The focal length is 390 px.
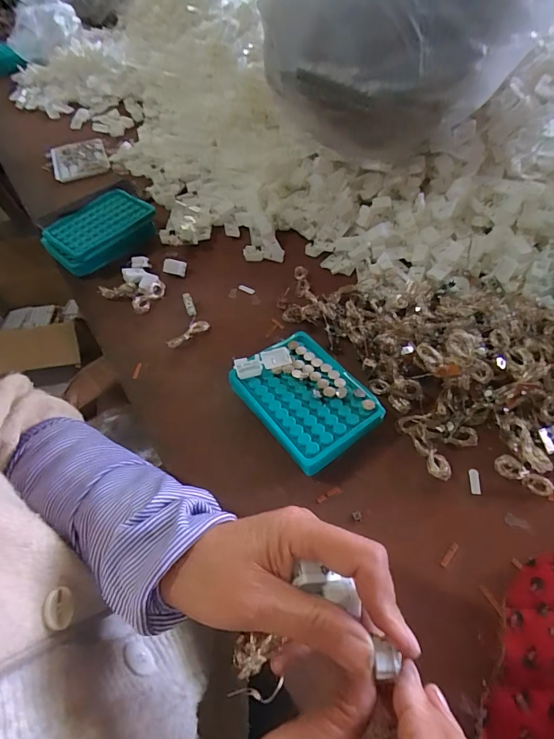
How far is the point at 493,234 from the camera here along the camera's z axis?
50.7 centimetres

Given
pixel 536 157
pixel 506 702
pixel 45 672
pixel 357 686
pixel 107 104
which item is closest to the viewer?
pixel 357 686

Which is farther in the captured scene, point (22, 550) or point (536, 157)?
point (536, 157)

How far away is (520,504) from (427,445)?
0.09 metres

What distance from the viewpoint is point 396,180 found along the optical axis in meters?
0.56

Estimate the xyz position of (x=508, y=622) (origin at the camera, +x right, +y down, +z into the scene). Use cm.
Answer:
(16.7, 18.3, 26.3)

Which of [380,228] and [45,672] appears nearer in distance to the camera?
[45,672]

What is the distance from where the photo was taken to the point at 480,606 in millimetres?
277

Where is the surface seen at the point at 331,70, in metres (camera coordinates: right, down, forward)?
(0.067, -0.356, 0.494)

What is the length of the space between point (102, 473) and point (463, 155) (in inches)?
21.91

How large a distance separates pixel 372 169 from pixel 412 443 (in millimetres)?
385

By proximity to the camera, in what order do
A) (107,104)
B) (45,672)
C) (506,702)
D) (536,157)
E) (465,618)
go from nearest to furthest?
(45,672) → (506,702) → (465,618) → (536,157) → (107,104)

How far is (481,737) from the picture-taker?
230mm

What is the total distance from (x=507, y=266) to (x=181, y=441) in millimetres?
434

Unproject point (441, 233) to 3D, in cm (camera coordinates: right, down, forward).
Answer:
(22.0, -18.0, 52.9)

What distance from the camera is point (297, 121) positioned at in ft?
1.85

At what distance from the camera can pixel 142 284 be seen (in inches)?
21.28

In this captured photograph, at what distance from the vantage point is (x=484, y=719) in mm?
235

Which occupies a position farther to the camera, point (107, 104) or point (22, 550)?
point (107, 104)

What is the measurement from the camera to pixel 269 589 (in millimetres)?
196

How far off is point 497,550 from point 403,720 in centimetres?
20.2

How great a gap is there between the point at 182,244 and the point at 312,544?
0.51 metres

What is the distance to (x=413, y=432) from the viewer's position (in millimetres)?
371
